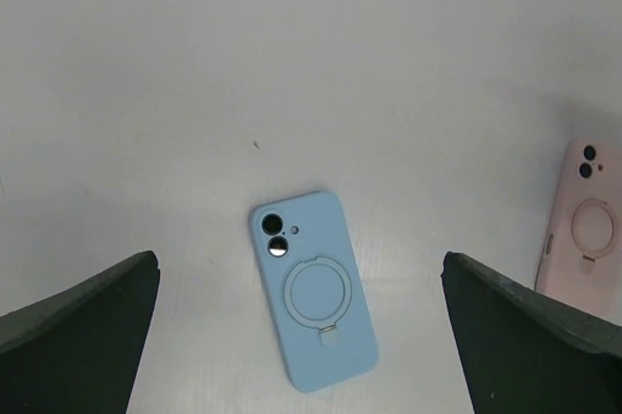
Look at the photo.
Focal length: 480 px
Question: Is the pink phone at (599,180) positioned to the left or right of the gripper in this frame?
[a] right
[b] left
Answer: a

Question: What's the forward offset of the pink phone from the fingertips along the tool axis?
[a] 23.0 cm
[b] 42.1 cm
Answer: a

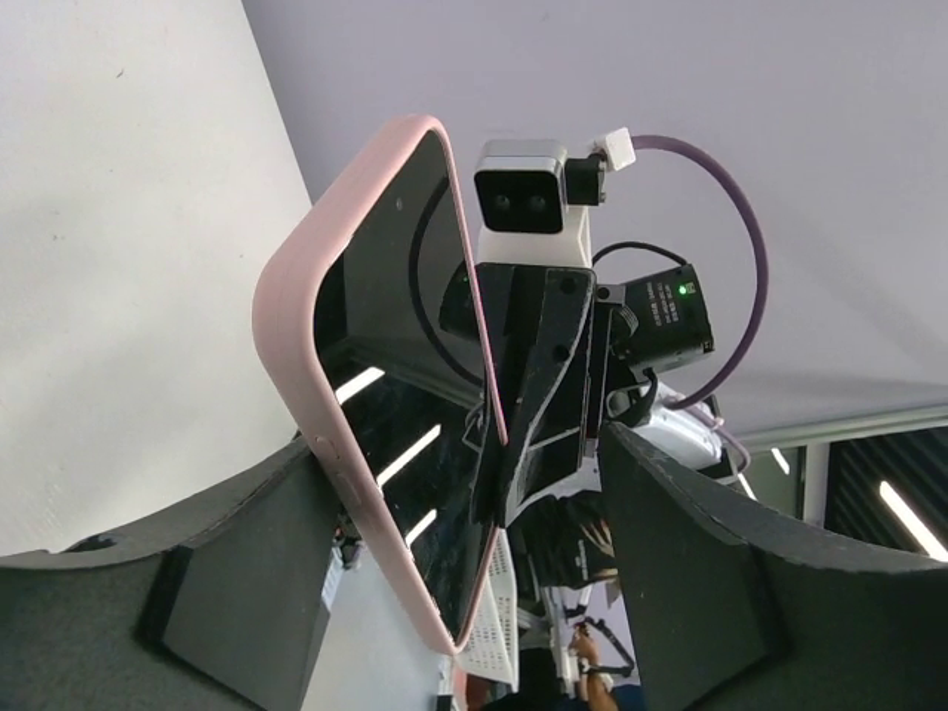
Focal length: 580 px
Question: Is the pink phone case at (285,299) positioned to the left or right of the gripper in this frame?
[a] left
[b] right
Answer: a

